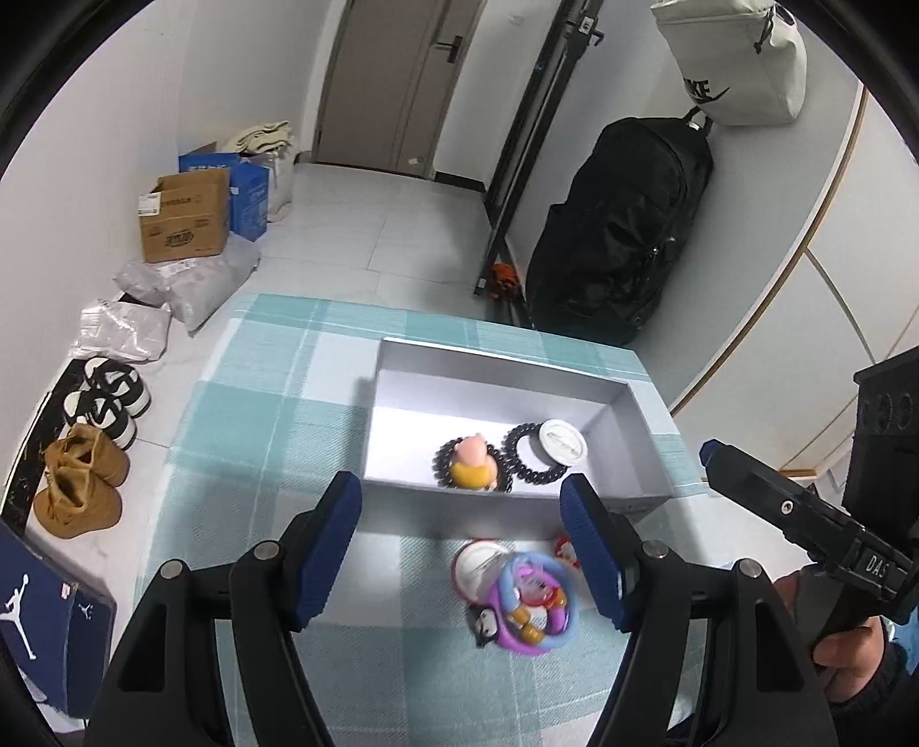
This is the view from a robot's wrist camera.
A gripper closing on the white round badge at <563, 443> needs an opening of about 1.6 inches.
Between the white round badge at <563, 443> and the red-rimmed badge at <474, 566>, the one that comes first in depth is the red-rimmed badge.
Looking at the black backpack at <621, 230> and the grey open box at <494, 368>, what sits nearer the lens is the grey open box.
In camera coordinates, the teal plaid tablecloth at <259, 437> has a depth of 8.0 inches.
